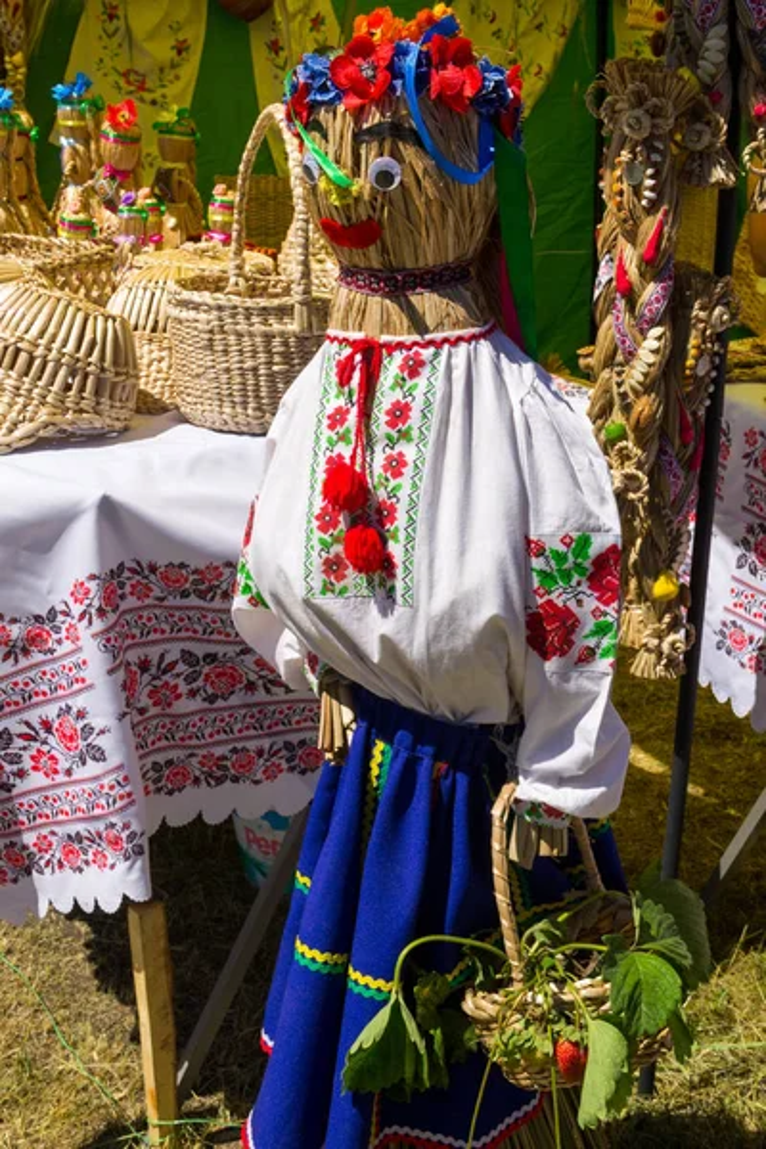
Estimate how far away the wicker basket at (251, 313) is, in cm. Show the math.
Endpoints: (280, 105), (214, 431)
Real size ≈ 39.5 cm
Size in the image = √((280 − 214)² + (431 − 105)²) = 333 px
Focal length ≈ 1300 px
Distance from the camera = focal length × real size ÷ size in the image = 1300 × 39.5 ÷ 333 = 154.2 cm
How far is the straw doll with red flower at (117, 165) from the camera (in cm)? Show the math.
Endpoints: (122, 100), (113, 231)
Real size ≈ 24.8 cm
Size in the image = √((122 − 113)² + (231 − 100)²) = 131 px
Distance from the camera = focal length × real size ÷ size in the image = 1300 × 24.8 ÷ 131 = 246.1 cm
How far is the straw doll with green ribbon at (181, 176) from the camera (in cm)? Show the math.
Endpoints: (169, 111), (182, 241)
Real size ≈ 26.0 cm
Size in the image = √((182 − 169)² + (241 − 111)²) = 131 px
Distance from the camera = focal length × real size ÷ size in the image = 1300 × 26.0 ÷ 131 = 258.0 cm
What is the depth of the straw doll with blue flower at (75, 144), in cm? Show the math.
Endpoints: (76, 73), (79, 226)
Real size ≈ 29.4 cm
Size in the image = √((79 − 76)² + (226 − 73)²) = 153 px
Distance from the camera = focal length × real size ÷ size in the image = 1300 × 29.4 ÷ 153 = 249.8 cm
